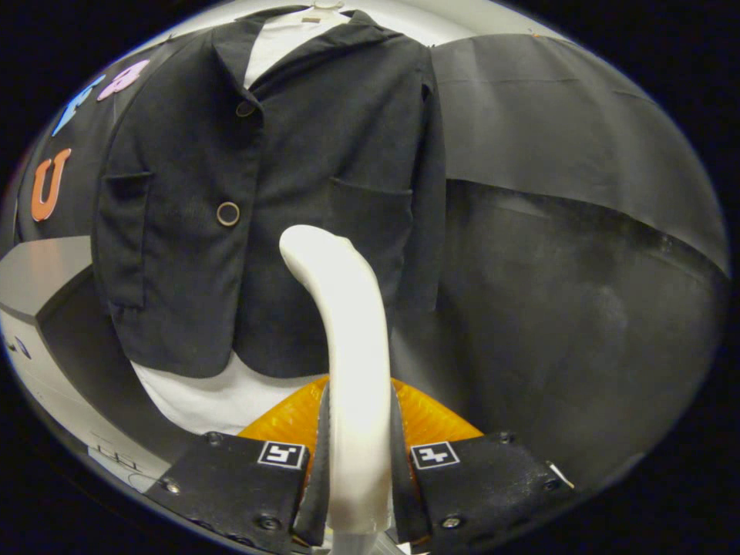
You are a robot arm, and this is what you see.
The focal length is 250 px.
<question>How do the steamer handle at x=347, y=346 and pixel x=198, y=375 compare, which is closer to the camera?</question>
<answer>steamer handle at x=347, y=346</answer>
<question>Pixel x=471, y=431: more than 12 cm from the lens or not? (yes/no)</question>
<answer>no</answer>
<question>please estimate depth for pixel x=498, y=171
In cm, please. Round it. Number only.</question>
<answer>41</answer>
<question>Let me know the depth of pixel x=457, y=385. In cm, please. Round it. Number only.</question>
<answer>57</answer>
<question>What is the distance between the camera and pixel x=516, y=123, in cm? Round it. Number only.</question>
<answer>34</answer>
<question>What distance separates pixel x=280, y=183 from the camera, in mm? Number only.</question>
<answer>187</answer>
